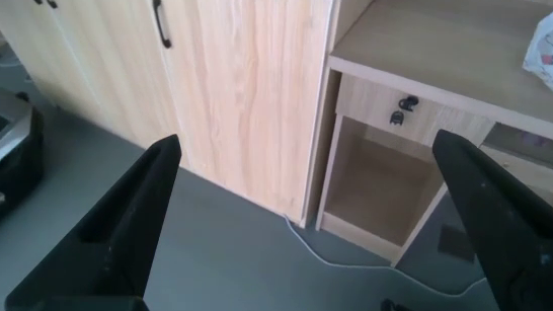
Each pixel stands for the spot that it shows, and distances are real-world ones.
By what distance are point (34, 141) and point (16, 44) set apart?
34.5 cm

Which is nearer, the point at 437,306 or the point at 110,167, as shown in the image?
the point at 437,306

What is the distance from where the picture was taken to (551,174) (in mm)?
576

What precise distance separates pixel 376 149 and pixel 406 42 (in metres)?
0.54

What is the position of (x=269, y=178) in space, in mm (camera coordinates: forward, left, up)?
(939, 21, -67)

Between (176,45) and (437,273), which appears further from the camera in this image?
(437,273)

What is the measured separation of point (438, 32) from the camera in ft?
2.19

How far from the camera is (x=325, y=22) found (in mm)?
572

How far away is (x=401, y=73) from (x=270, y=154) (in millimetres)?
393

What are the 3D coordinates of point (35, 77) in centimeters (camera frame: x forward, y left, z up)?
(121.5, 88.9, 28.8)

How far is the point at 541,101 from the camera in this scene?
0.54 m

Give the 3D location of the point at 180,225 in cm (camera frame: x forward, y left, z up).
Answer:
(107.1, 31.1, -22.7)

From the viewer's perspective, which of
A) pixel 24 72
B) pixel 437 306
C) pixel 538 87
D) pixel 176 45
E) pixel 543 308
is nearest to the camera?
pixel 543 308

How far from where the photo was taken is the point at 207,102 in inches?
33.24

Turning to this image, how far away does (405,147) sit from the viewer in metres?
1.10

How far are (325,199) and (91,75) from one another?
31.65 inches

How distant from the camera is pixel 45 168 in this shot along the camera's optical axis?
1.18 m

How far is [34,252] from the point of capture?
39.05 inches

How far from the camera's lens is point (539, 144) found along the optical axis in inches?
23.29

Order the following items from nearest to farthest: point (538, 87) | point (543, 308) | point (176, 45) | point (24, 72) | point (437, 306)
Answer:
point (543, 308) < point (538, 87) < point (176, 45) < point (437, 306) < point (24, 72)

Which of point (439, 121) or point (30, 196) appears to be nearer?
point (439, 121)

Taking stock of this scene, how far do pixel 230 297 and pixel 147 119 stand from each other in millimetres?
590

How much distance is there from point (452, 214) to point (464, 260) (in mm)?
156
